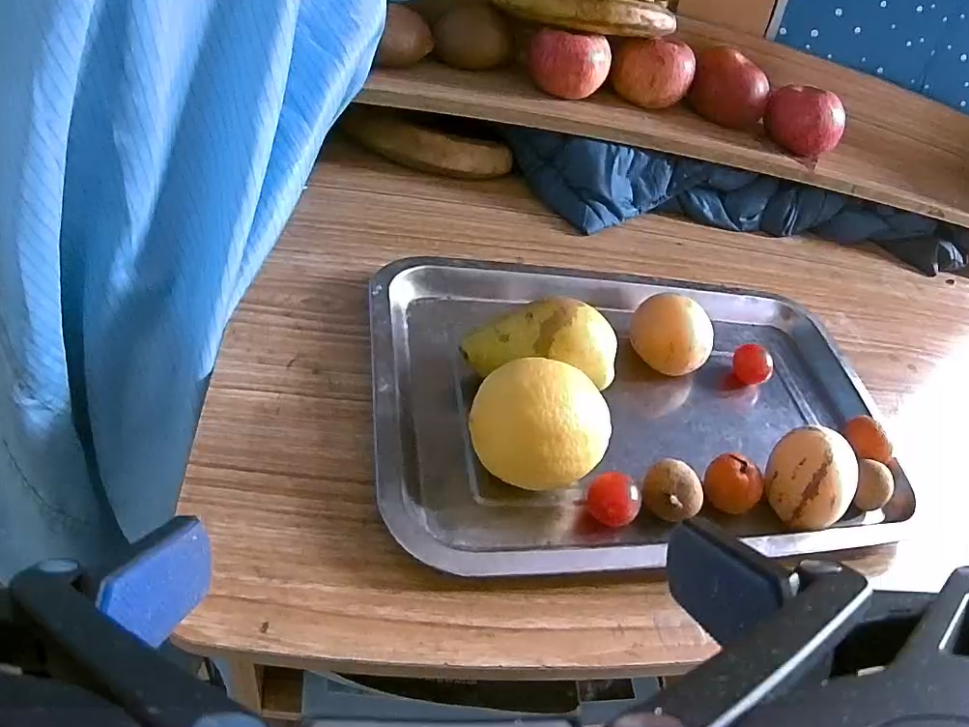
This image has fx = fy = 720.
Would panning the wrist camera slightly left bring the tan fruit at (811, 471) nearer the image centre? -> No.
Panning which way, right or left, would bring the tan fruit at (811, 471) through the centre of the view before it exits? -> Right.
